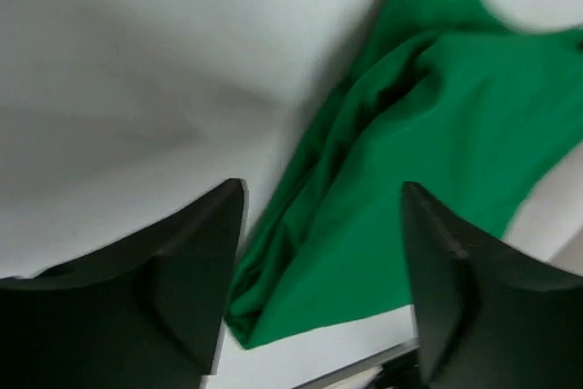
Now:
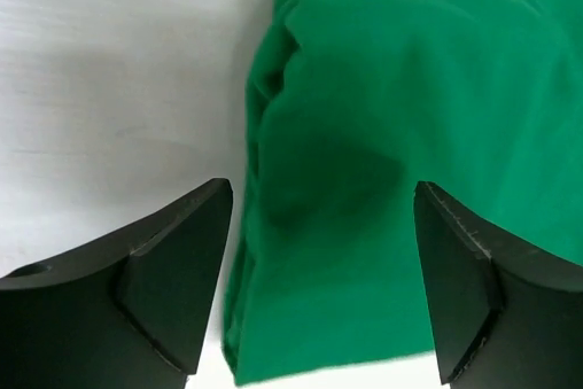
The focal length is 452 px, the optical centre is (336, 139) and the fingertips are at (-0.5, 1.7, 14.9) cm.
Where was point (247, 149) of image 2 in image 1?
[299, 149]
